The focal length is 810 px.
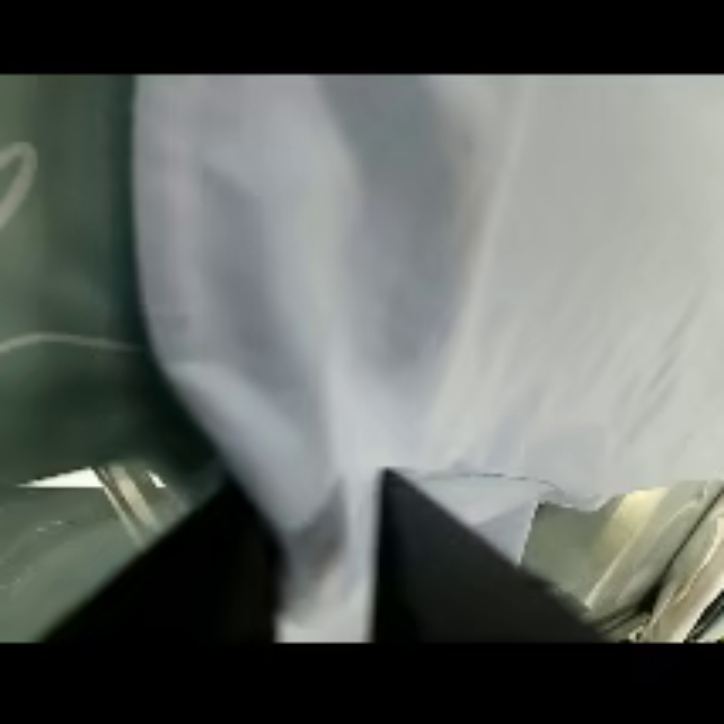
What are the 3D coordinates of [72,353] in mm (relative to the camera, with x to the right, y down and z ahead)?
(-48, -1, 135)

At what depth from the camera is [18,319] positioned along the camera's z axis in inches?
4.93

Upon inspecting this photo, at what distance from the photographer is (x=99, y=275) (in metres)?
0.13

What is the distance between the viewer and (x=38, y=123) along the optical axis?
0.11m

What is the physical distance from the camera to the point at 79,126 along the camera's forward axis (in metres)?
0.12

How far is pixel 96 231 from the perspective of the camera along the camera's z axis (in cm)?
12.7

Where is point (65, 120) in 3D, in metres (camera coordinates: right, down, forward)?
(-0.042, -0.034, 0.115)

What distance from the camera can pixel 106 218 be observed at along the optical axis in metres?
0.13

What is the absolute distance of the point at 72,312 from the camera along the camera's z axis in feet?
0.43

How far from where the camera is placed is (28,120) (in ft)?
0.36

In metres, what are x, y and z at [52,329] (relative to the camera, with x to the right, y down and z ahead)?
(-0.050, -0.005, 0.130)

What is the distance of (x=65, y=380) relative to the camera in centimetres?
13.7
